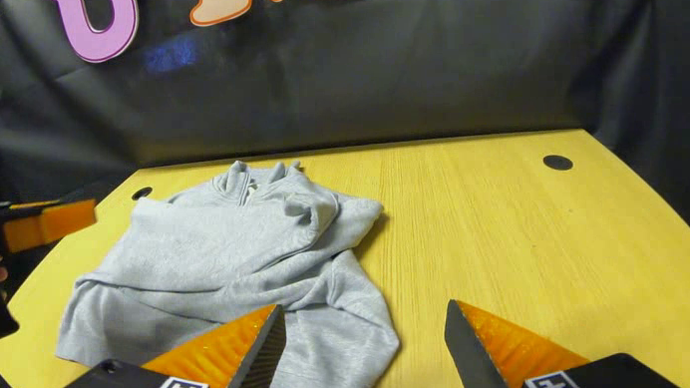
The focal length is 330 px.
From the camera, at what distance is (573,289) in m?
0.26

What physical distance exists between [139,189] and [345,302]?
0.63 m

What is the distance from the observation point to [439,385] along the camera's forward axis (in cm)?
21.9

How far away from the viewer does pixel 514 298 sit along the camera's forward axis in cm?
27.8

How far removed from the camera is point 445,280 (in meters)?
0.32

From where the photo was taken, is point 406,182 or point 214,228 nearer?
point 214,228

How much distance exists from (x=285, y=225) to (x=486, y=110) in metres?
0.45

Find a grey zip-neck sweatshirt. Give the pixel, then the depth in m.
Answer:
(223, 268), 0.355 m

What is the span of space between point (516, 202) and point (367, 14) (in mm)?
436

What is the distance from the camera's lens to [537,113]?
542mm

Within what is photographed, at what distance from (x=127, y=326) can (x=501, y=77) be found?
0.74 m

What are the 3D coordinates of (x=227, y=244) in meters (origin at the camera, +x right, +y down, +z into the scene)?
(-0.155, 0.078, 0.401)

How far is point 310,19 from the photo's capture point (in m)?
0.50

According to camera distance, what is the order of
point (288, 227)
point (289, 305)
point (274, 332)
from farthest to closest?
point (288, 227) → point (289, 305) → point (274, 332)

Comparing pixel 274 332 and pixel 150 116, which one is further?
pixel 150 116

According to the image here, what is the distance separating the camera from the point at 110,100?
577mm

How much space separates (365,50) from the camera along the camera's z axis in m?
0.53

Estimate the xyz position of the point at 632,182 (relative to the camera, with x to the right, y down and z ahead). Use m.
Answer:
(0.469, -0.013, 0.366)
